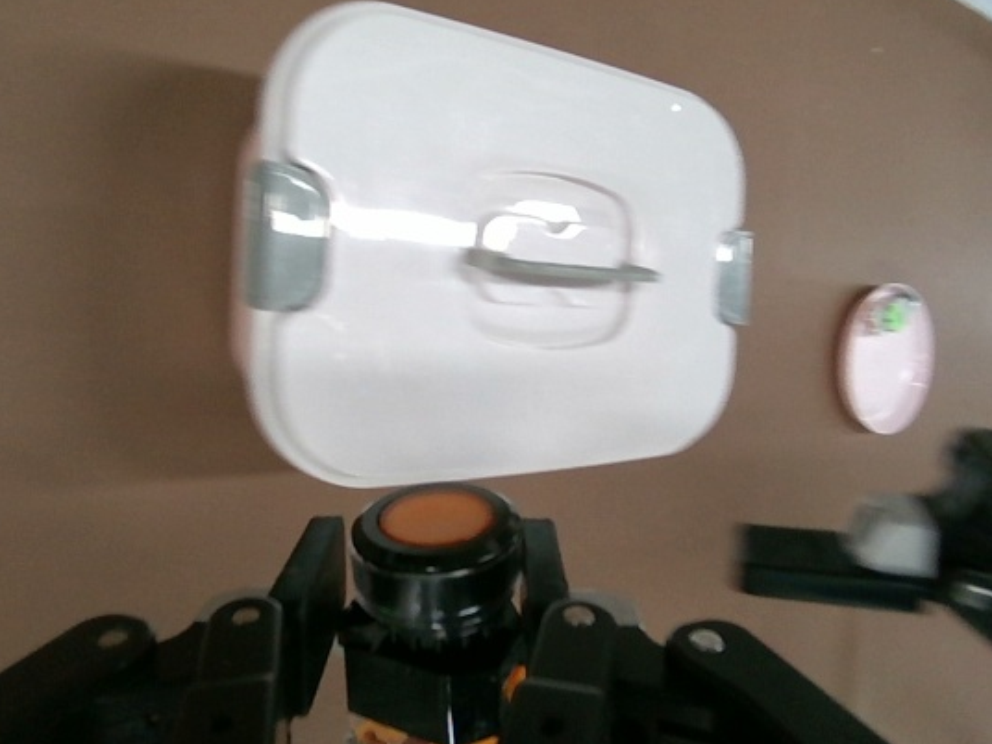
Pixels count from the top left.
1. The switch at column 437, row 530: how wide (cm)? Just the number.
3.2
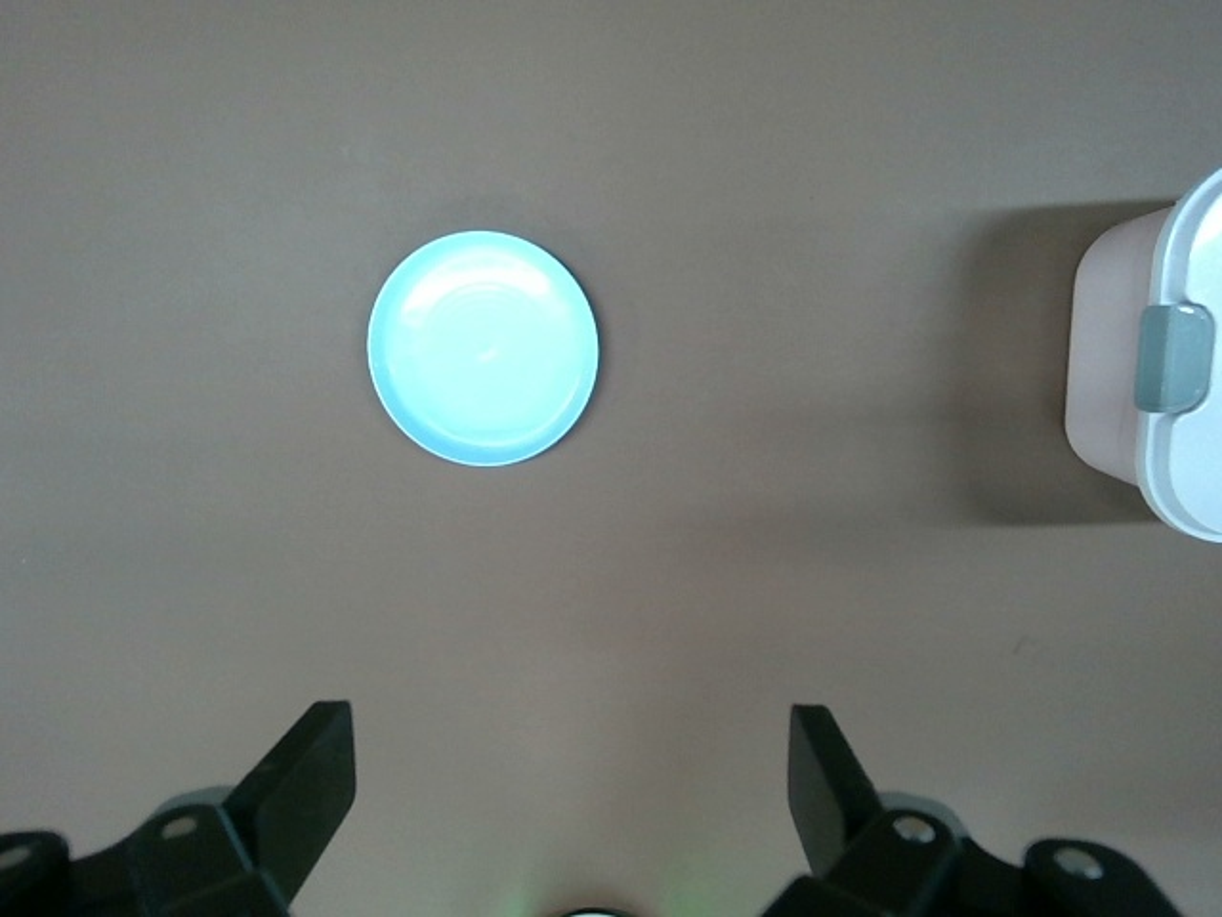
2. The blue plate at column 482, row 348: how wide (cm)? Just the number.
18.7
